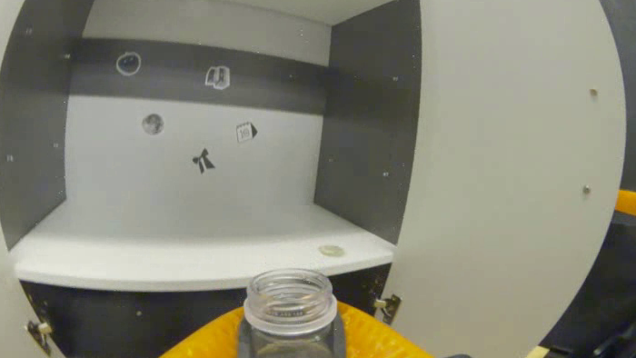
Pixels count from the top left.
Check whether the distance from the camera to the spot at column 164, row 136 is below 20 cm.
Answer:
No.
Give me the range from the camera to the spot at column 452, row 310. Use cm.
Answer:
30.2 cm.
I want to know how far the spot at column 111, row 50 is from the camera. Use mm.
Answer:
356 mm.
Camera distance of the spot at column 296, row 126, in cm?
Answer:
56.2 cm.
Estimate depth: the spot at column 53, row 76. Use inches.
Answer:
10.0 in.
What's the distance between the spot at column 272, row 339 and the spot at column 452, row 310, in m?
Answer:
0.295 m.
